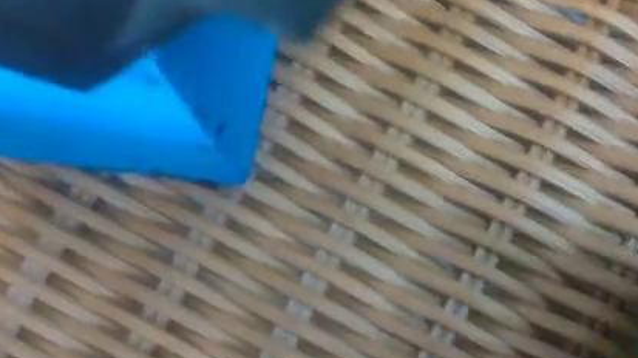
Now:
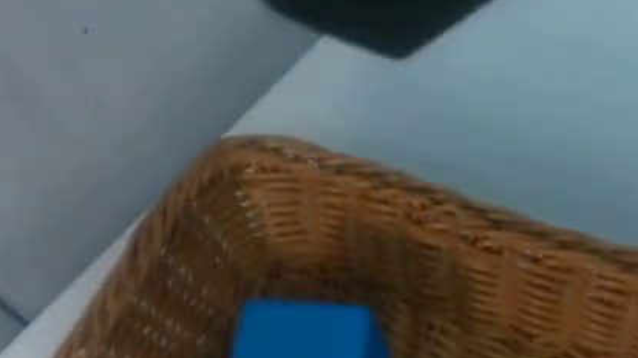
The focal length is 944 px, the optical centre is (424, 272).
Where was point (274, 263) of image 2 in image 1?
out of view
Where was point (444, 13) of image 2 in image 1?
moved
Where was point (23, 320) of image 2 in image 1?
out of view
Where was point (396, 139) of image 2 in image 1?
out of view
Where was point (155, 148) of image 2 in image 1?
out of view
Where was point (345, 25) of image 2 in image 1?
moved
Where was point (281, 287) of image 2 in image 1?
out of view
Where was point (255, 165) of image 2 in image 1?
out of view
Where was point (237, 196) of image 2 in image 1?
out of view
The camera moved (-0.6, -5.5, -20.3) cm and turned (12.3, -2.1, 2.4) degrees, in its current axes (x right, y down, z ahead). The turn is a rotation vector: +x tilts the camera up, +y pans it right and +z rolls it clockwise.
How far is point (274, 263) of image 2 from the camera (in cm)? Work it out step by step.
Same point in image 1: out of view, so can't triangulate
Depth by eye ≈ 42.4 cm
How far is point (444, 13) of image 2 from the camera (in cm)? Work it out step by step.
Same point in image 1: it moved, so can't triangulate
Depth by eye ≈ 11.7 cm
